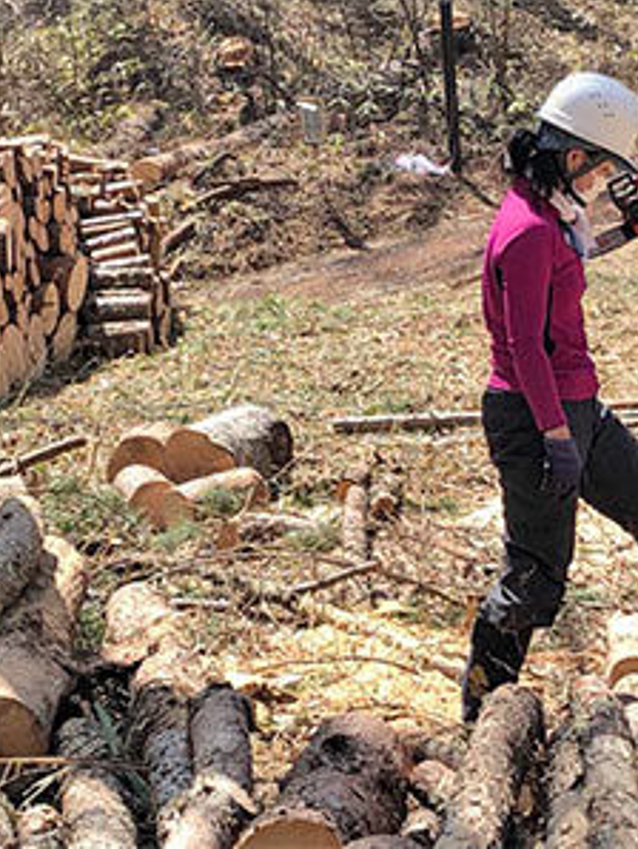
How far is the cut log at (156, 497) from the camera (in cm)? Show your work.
Edges: (123, 468), (182, 523)
True size ≈ 37.0 cm
Size in the image = √((182 - 123)² + (523 - 468)²) = 81 px
Focal length ≈ 1380 px
Depth = focal length · true size / size in the image = 1380 · 37.0 / 81 = 630.4 cm
